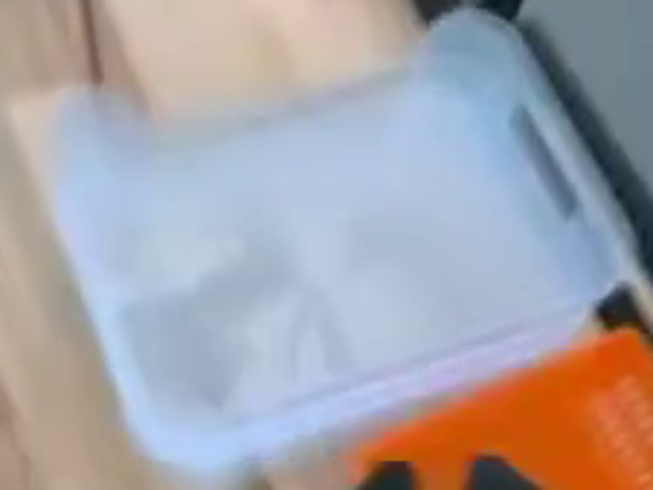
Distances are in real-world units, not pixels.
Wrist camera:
(1) Point x=532, y=369 and point x=1, y=334: distance?
Solution: 26.8cm
(2) For this image, is the camera closer to point x=561, y=265 or not, when compared with point x=532, y=369?
Solution: no
(3) What's the spatial distance between point x=561, y=265 and point x=642, y=59?
Solution: 149.6cm
(4) Judge whether point x=642, y=59 lies more than 100cm away from the camera.
Solution: yes
(5) Find the distance between point x=430, y=245 and the camera.
Solution: 52.6cm
(6) Checking: how far is point x=242, y=360 from my camera right now?
Solution: 49.4cm
(7) Please report the distance between the lens and point x=401, y=163.
Solution: 54.9cm
